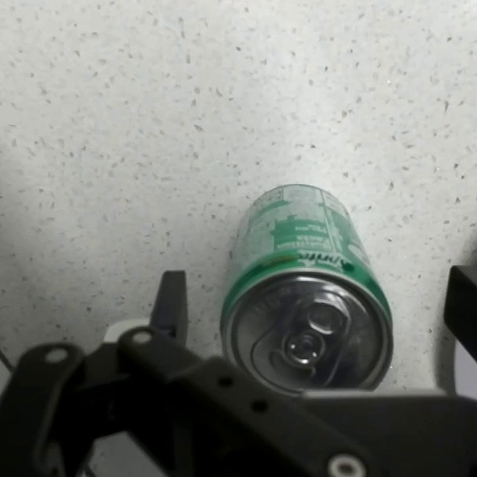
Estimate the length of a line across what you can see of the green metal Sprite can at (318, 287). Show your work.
Real size ~ 4.8 cm
Edges: (227, 292), (378, 284)
Size in the image = sqrt((378 - 227)**2 + (292 - 284)**2) = 151 px
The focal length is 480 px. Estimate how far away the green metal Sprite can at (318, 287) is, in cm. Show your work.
Depth = focal length * real size / size in the image = 480 * 4.8 / 151 = 15.3 cm
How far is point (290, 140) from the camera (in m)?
0.23
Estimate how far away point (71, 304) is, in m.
0.28
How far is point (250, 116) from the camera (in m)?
0.23
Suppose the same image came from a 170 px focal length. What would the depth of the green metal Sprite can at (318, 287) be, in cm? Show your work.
Depth = focal length * real size / size in the image = 170 * 4.8 / 151 = 5.4 cm
